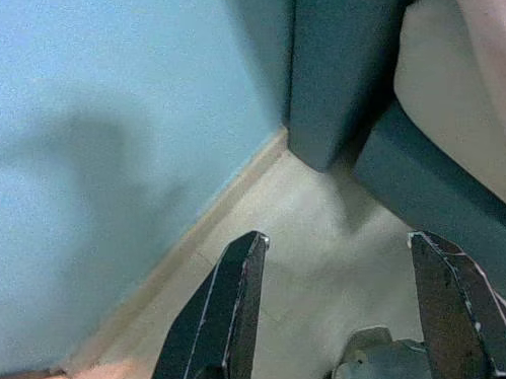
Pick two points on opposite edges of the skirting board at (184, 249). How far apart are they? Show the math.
Real span ≈ 46.1 cm
Opposite edges: (68, 374), (286, 141)
Span in pixels = √((286 - 68)² + (374 - 141)²) = 319 px
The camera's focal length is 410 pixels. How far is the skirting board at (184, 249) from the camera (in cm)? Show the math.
Distance from the camera = focal length · real span / span in pixels = 410 · 46.1 / 319 = 59.3 cm
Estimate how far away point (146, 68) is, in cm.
29.8
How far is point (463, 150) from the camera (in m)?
0.41
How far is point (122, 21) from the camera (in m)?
0.25
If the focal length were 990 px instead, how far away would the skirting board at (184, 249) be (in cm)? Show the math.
Distance from the camera = focal length · real span / span in pixels = 990 · 46.1 / 319 = 143.1 cm
